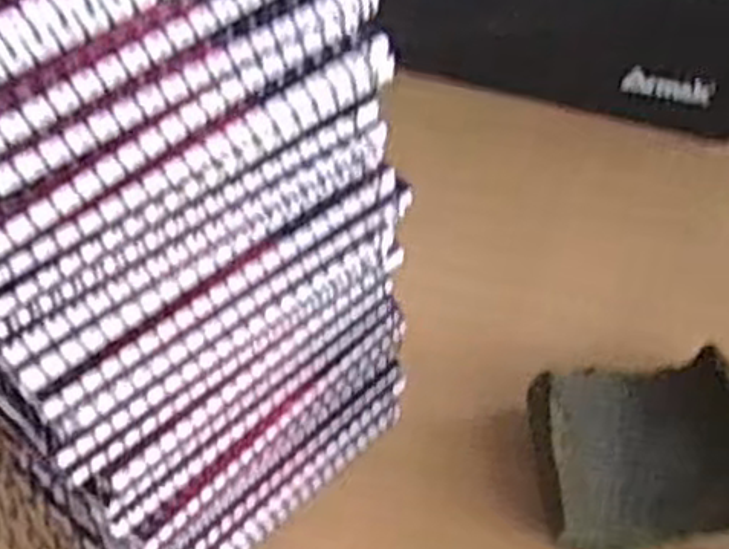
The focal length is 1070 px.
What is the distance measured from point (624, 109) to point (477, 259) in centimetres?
10.9

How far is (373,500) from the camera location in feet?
1.405

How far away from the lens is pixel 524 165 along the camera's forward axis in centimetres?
51.9

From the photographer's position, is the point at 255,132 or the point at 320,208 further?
the point at 320,208

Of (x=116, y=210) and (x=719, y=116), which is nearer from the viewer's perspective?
(x=116, y=210)

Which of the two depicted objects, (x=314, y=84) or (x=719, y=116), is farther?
(x=719, y=116)

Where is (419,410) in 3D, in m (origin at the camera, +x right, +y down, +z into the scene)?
(0.024, 0.059, 0.461)

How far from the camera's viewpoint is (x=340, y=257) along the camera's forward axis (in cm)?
34.1

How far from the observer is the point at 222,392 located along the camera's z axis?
0.343m

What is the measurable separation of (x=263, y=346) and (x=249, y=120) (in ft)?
0.307

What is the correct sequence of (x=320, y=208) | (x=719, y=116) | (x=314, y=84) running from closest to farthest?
(x=314, y=84)
(x=320, y=208)
(x=719, y=116)

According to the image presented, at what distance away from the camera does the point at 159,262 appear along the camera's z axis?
0.290 m

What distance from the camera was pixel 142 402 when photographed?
1.036 feet

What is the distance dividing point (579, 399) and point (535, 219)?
0.421ft

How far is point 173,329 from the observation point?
0.306 meters

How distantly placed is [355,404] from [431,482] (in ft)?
0.164

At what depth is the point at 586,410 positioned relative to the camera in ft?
1.338

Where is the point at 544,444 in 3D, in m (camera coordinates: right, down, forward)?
(0.068, 0.064, 0.400)

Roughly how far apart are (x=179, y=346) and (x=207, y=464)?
0.065 m

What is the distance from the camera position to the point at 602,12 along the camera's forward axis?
0.512m

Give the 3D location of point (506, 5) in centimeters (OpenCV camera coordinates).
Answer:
(6.8, -12.9, 52.4)

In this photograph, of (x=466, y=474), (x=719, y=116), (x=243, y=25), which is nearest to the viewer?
(x=243, y=25)

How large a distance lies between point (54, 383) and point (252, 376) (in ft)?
0.256
